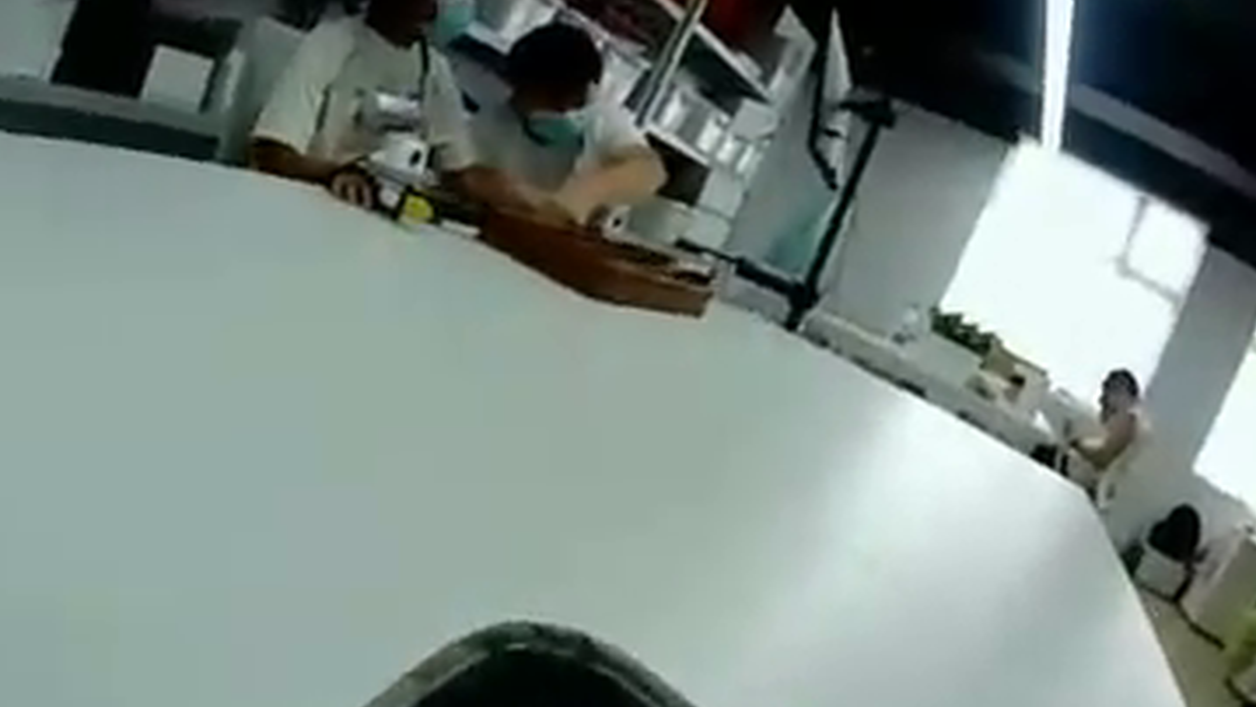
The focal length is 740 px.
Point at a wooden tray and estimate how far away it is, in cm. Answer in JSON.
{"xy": [634, 278], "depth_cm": 100.5}
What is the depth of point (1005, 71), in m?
4.268
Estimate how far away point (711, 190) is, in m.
4.604
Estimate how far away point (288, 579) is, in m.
0.207
